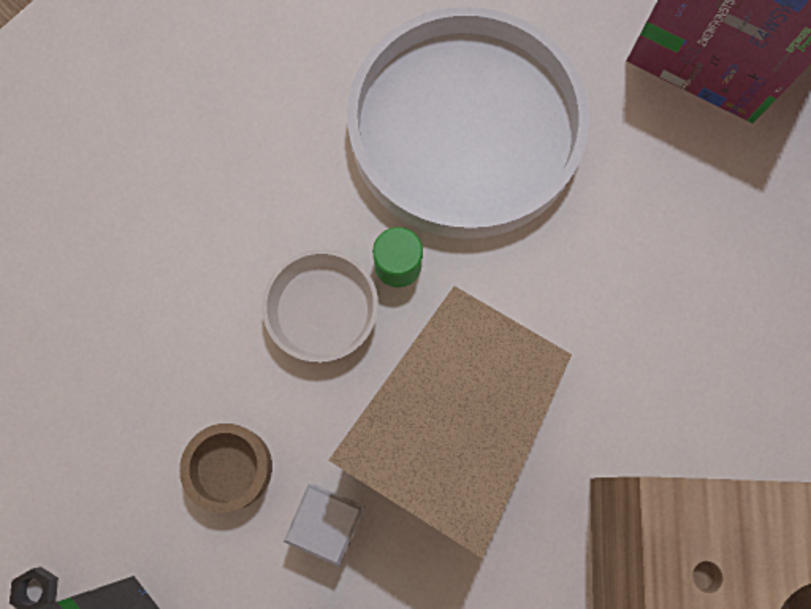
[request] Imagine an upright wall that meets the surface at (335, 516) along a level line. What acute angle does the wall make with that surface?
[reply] 90 deg
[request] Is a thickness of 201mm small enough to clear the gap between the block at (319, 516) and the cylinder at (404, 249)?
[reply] nope
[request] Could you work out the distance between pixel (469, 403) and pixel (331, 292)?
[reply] 88mm
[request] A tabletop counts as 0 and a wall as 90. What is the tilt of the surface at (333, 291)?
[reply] 0 deg
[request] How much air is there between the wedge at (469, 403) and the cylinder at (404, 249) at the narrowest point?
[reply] 17mm
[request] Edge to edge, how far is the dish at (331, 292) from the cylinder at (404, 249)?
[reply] 5mm
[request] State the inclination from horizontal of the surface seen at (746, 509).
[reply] 0 deg
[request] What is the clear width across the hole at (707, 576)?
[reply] 10mm
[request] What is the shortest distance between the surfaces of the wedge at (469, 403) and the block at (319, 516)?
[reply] 10mm
